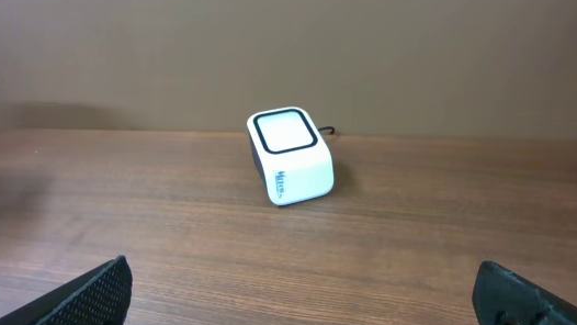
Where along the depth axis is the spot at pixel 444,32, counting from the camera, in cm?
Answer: 51.3 centimetres
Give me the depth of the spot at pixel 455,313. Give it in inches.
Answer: 11.7 inches
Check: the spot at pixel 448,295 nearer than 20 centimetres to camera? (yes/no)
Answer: no
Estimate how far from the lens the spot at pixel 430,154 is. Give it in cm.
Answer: 54.3 centimetres
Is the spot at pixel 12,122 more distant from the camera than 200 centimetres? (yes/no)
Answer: no
